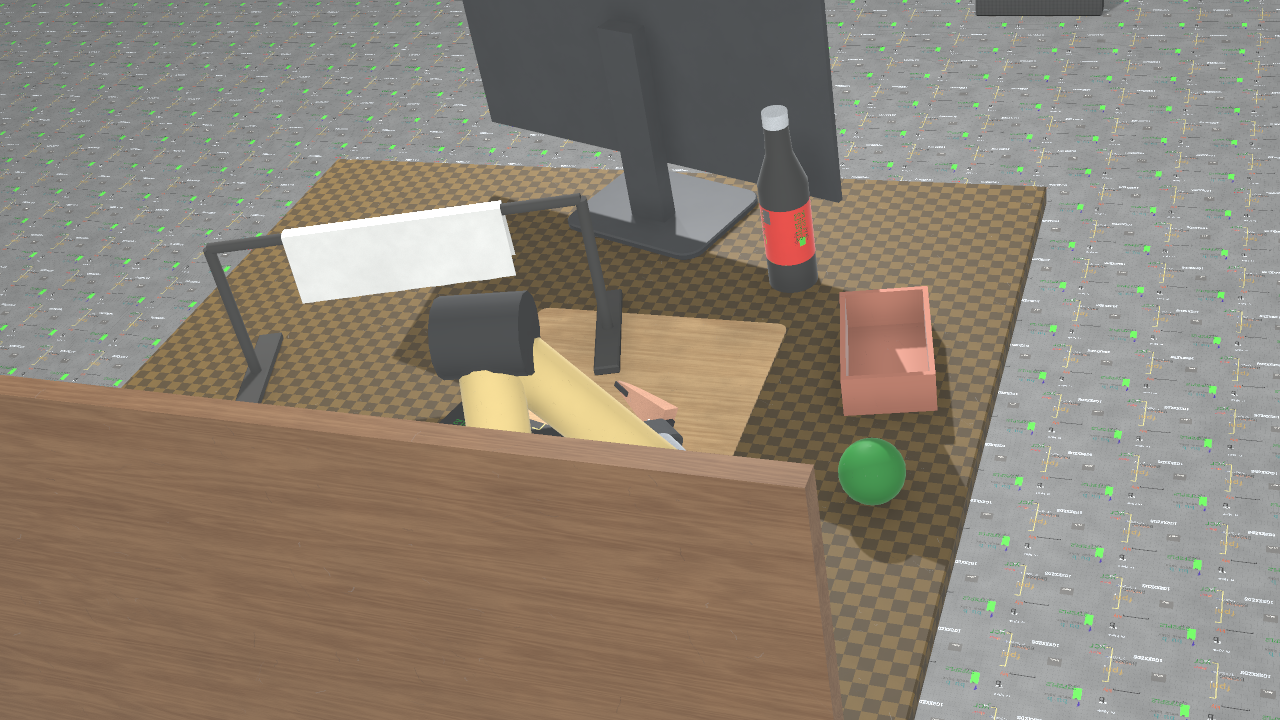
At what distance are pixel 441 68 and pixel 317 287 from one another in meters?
2.913

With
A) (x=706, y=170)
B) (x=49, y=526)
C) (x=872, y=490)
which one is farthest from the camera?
(x=706, y=170)

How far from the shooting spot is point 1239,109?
3.598 m

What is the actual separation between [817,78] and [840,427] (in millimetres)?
408

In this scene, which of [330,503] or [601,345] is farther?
[601,345]

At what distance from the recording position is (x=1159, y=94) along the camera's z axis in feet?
12.191

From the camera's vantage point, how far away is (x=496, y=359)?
45.75 inches

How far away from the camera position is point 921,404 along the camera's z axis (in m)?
1.581

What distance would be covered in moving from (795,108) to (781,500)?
3.203 ft

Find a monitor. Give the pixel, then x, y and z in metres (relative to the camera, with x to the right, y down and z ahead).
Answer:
[664, 101], at (0.031, -0.325, 1.869)

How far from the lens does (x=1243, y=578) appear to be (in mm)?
2426

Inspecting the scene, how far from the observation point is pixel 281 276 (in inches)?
79.71

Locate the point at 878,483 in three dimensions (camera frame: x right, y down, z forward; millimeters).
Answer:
(231, 120, 1442)

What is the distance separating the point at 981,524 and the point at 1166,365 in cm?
56.9

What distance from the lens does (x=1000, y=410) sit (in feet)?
9.364

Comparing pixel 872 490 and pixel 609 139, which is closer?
pixel 872 490

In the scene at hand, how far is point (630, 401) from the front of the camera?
1.537 metres

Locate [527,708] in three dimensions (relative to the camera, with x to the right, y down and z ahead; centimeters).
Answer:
(-8.0, 24.9, 106.1)

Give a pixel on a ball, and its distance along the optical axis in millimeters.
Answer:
[872, 471], 1441 millimeters
